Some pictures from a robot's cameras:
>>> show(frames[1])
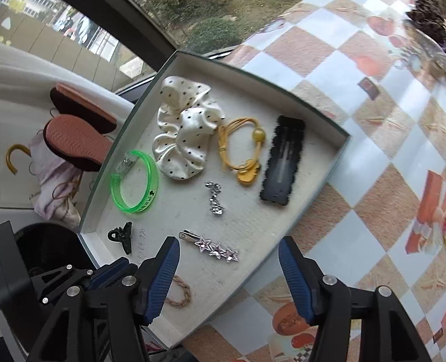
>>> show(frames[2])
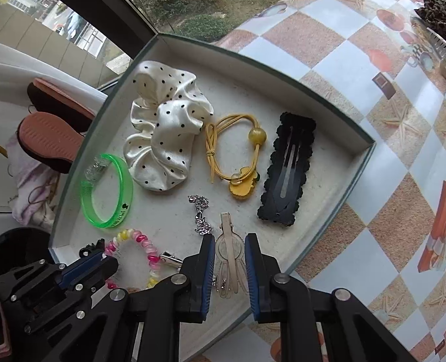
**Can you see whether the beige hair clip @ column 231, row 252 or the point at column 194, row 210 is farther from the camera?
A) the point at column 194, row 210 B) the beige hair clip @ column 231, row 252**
A

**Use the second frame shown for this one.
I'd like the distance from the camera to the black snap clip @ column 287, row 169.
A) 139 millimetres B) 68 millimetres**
A

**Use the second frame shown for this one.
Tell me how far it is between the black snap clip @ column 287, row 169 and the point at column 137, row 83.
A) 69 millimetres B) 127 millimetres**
B

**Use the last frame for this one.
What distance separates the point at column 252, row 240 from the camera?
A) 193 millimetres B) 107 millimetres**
B

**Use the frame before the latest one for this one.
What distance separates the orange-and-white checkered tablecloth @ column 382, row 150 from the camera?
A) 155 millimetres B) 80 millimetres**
A

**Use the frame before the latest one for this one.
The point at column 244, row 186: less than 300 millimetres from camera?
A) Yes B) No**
A

